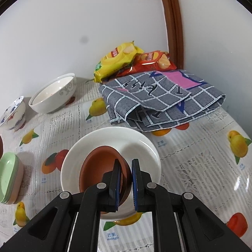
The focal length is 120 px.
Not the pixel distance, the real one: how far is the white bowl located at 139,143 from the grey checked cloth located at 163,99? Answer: 5.3 in
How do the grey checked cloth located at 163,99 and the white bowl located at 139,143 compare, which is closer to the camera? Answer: the white bowl
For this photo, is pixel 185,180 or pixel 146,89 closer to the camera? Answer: pixel 185,180
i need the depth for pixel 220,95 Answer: 7.5 in
